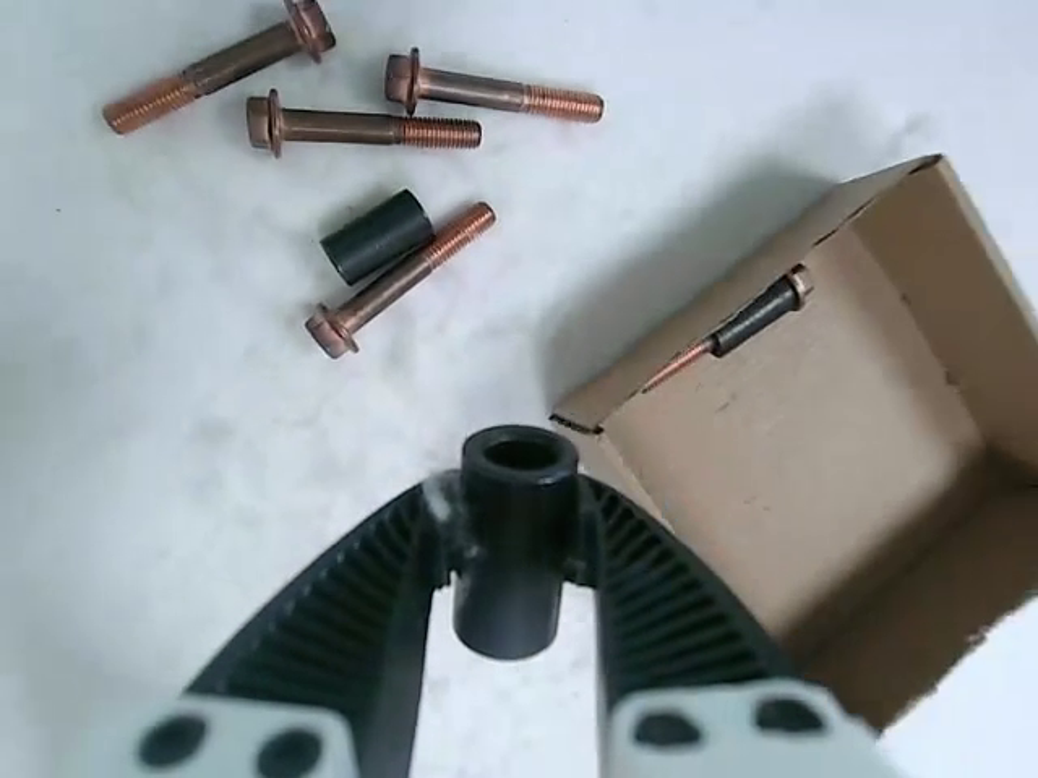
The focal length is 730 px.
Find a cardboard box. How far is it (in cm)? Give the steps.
Position in the image: (845, 465)
Edges: (733, 271), (1002, 615)
Apparent size = sqrt((1002 - 733)^2 + (615 - 271)^2) = 437 px
Actual size: about 15.6 cm
Distance = focal length * actual size / apparent size = 730 * 15.6 / 437 = 26.1 cm
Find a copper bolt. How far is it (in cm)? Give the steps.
Position in the image: (333, 328)
Edges: (317, 342), (484, 232)
Apparent size = sqrt((484 - 317)^2 + (342 - 232)^2) = 200 px
Actual size: about 6.8 cm
Distance = focal length * actual size / apparent size = 730 * 6.8 / 200 = 24.8 cm
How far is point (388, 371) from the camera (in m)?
0.249
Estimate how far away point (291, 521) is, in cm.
24.5
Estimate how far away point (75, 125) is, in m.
0.225
